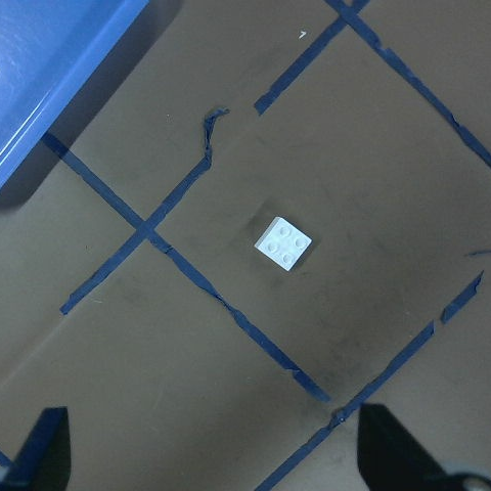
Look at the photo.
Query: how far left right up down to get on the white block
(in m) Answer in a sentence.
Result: The end effector points straight at the white block after shifting 0.073 m right and 0.040 m up.
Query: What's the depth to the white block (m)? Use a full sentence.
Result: The camera's distance to the white block comes out to 0.378 m.
